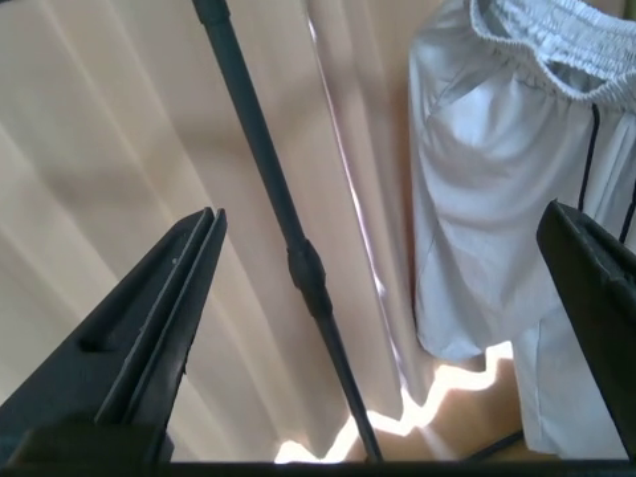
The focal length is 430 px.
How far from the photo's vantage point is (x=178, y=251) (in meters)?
0.13

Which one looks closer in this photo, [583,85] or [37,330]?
[583,85]

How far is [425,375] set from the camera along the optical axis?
90.7cm

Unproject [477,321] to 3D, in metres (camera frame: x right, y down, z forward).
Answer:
(0.267, 0.138, 0.698)

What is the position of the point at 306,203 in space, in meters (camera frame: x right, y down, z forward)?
(-0.015, -0.051, 0.614)

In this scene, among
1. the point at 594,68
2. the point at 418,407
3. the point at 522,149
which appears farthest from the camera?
the point at 418,407

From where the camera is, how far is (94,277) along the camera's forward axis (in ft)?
1.89

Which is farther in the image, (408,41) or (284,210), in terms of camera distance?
(408,41)

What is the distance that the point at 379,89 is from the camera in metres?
0.55

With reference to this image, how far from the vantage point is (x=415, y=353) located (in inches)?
33.32

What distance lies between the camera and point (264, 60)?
497 millimetres

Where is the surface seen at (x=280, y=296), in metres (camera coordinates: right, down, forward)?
(-0.059, 0.091, 0.694)

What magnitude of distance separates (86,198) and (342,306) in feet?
1.39

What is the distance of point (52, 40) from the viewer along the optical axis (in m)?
0.43

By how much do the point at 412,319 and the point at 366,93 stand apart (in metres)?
0.44

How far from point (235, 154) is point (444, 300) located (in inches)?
15.78

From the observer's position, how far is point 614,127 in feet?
1.08

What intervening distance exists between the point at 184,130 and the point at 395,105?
27.0 centimetres

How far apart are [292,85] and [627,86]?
0.35m

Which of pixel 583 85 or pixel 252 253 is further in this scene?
pixel 252 253

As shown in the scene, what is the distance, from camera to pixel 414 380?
2.969 feet

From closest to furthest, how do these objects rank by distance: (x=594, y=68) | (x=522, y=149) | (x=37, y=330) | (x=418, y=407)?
(x=594, y=68) → (x=522, y=149) → (x=37, y=330) → (x=418, y=407)

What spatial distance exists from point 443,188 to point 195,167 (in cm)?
32.0
